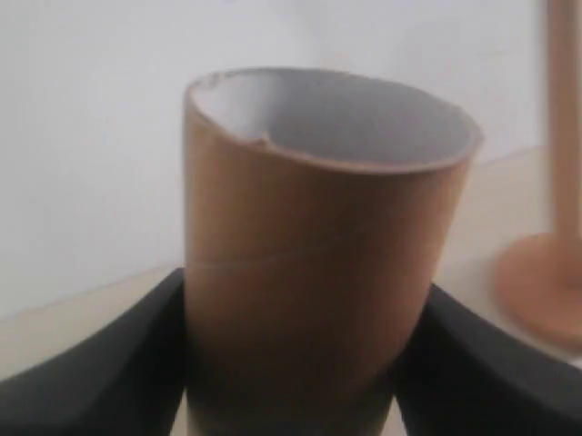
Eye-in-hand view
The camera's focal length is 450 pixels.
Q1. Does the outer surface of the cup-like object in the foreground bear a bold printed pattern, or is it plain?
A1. The outer surface appears largely plain, without any bold printed pattern.

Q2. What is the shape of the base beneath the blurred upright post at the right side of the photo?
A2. Rounded, like a disc

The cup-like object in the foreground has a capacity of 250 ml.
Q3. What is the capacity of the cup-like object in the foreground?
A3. 250 ml

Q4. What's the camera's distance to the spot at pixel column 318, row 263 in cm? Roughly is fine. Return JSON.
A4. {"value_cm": 8}

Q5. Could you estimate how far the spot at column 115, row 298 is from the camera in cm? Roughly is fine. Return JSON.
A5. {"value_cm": 63}

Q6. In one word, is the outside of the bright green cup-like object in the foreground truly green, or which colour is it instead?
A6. Brown

